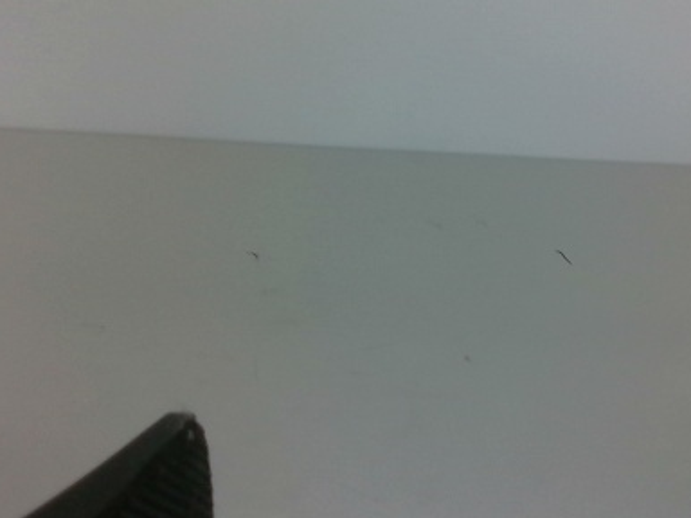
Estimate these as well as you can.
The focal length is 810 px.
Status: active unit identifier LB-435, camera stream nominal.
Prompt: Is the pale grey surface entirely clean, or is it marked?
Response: The surface is marked with a few small dark specks.

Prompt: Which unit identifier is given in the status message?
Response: LB-435

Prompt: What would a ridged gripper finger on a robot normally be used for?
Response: Gripping and holding objects.

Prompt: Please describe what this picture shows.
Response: The picture shows a plain, pale grey surface with a few small dark marks, a lighter band along the top, and a dark, ridged object in the lower left corner.

Prompt: how far apart the point at 416,18 and the surface at 35,15
Response: I get 11.5 in.

Prompt: Along the viewing direction, how far away is the point at 416,18?
Response: About 23.0 in.

